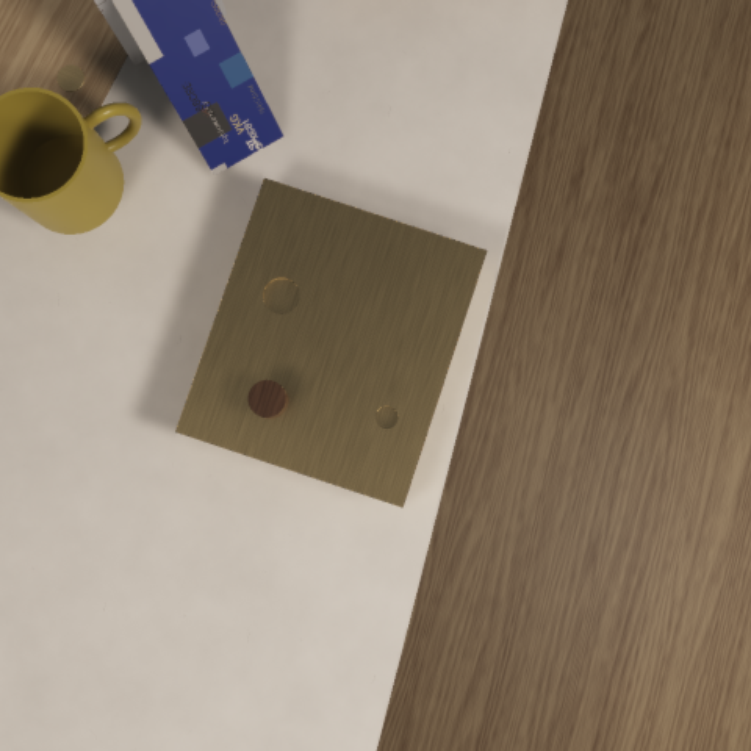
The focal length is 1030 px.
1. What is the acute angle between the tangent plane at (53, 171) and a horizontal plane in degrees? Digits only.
0
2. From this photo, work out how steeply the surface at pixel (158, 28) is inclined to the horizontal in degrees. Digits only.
48
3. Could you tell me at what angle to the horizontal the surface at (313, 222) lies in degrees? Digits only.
0
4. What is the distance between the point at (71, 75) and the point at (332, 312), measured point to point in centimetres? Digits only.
30.4
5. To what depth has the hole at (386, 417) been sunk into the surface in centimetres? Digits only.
0.6
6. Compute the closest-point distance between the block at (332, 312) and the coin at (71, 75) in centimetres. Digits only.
18.1
